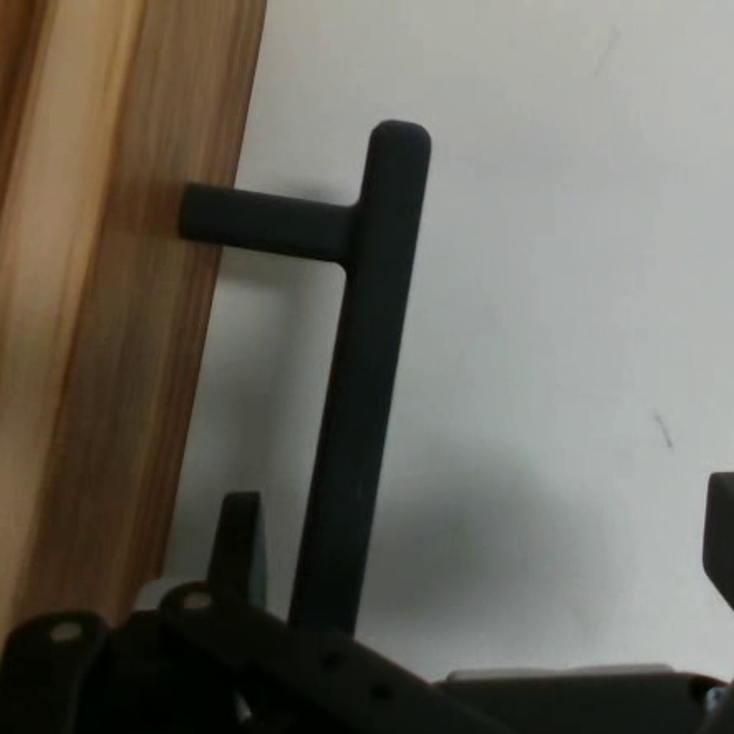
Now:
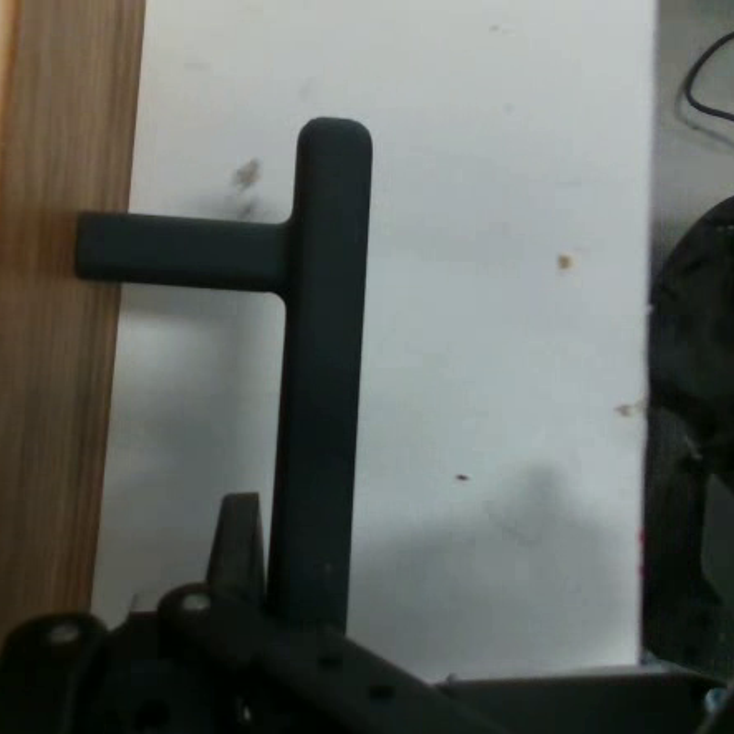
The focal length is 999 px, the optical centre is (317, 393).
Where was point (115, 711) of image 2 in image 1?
moved
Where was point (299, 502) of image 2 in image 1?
moved
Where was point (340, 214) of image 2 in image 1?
moved
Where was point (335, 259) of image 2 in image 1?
moved
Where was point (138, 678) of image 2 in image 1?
moved
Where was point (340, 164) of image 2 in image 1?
moved
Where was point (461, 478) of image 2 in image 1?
out of view
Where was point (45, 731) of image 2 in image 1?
on the gripper
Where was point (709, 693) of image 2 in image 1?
on the gripper
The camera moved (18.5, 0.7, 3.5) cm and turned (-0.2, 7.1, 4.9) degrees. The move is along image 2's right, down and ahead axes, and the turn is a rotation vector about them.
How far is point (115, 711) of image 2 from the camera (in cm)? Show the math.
Same point in image 1: it moved, so can't triangulate
Depth by eye ≈ 12.5 cm
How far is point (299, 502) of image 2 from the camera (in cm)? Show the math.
Same point in image 1: it moved, so can't triangulate
Depth by eye ≈ 16.2 cm
